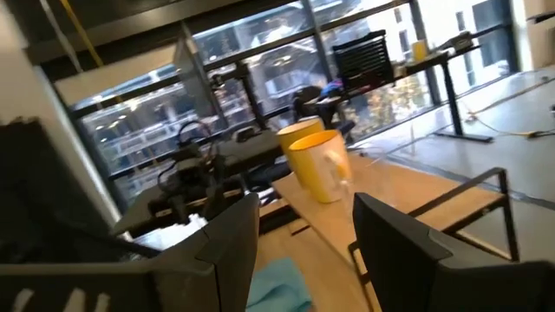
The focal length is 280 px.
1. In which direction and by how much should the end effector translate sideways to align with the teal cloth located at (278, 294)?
left by 1.9cm
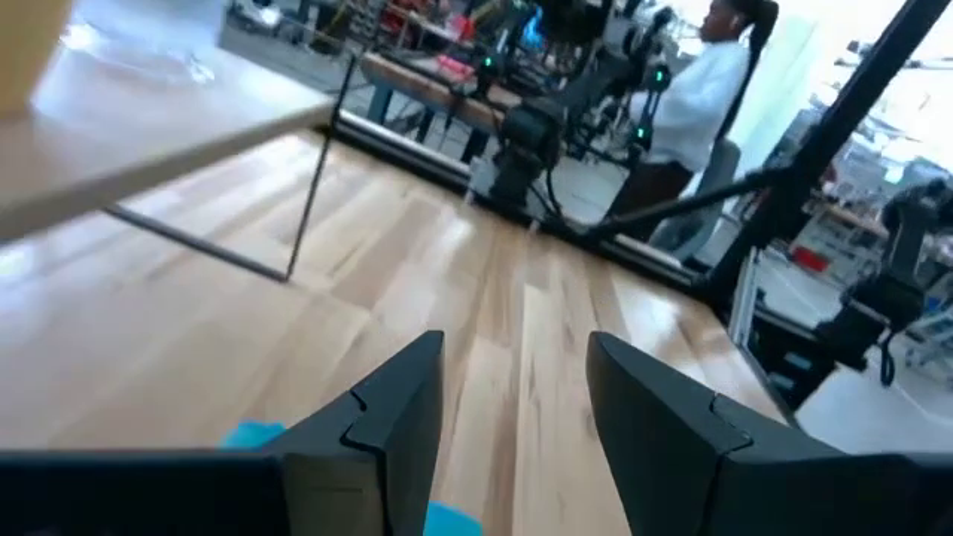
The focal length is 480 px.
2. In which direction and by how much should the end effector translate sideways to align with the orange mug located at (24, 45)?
left by 15.4cm
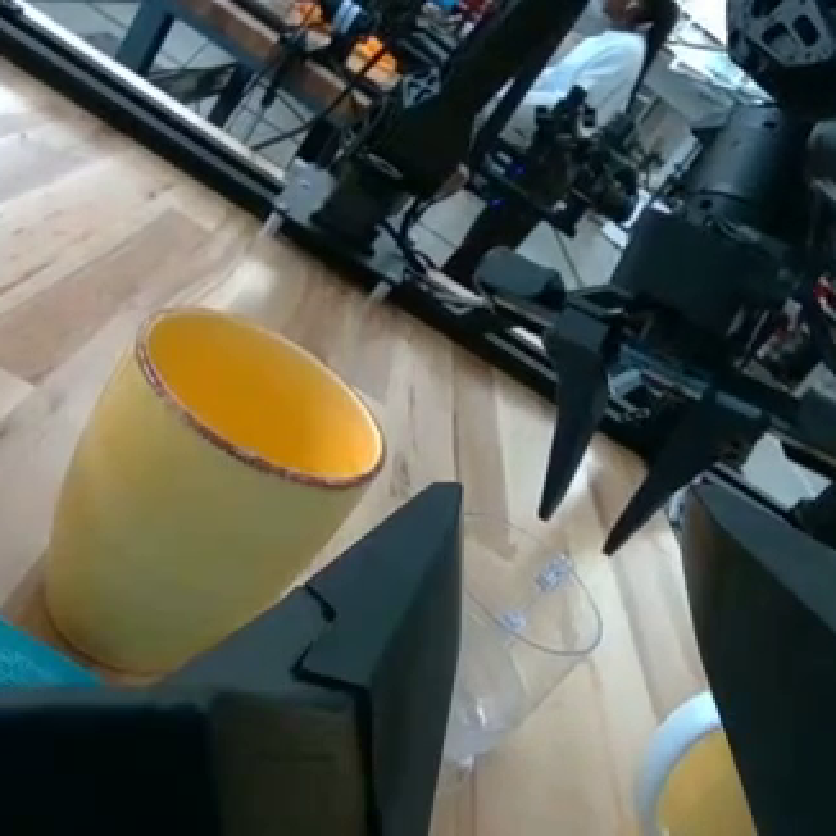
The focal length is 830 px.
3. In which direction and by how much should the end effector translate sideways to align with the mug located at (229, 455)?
left by 9.0cm
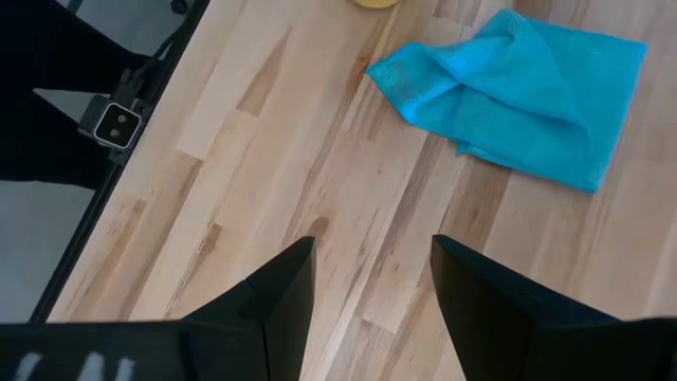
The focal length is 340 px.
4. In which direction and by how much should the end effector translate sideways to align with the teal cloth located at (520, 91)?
right by 15.2cm
